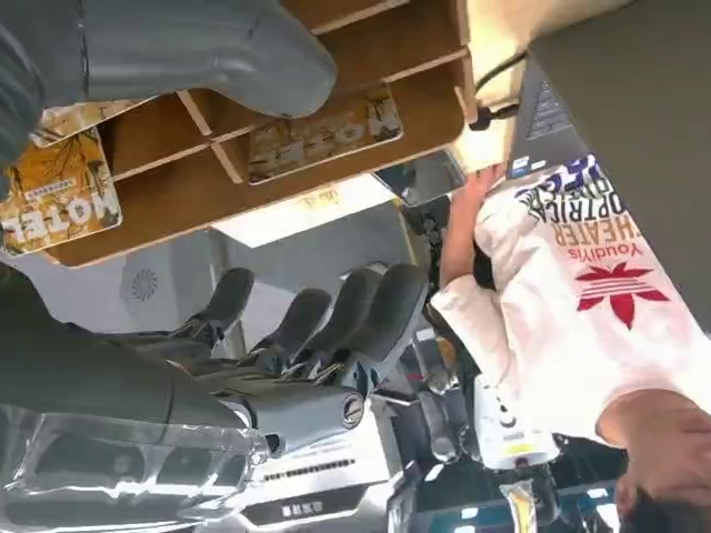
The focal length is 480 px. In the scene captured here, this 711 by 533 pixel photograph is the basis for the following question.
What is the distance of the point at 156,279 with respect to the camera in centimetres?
134.6

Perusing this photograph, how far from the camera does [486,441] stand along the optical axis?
76.85 inches

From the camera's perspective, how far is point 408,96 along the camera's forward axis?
0.205 meters

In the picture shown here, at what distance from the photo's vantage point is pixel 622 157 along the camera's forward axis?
28.9 centimetres

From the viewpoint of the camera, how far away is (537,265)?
0.804m

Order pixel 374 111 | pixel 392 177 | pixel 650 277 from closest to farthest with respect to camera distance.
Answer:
pixel 374 111
pixel 392 177
pixel 650 277

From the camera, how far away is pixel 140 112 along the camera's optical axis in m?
0.192

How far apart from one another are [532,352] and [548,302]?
0.085 m

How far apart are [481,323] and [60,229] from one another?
2.407ft

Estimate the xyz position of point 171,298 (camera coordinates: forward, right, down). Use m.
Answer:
(1.317, -0.516, 0.089)

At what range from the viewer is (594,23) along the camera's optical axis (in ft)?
1.185

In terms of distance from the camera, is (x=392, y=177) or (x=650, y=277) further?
(x=650, y=277)

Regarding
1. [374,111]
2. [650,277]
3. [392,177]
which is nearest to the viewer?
[374,111]

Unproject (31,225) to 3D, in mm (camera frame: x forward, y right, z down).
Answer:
(194, -137, -17)

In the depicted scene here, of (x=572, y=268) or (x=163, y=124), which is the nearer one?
(x=163, y=124)

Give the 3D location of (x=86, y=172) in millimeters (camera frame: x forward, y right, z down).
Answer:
(189, -110, -38)

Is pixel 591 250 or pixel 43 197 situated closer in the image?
pixel 43 197

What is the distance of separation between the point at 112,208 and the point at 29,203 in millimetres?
38

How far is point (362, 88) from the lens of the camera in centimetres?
17.9

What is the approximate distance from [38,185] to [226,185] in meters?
0.077

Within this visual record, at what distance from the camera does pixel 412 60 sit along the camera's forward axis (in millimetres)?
176

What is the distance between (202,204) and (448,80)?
4.62 inches

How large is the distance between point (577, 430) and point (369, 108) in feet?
2.531
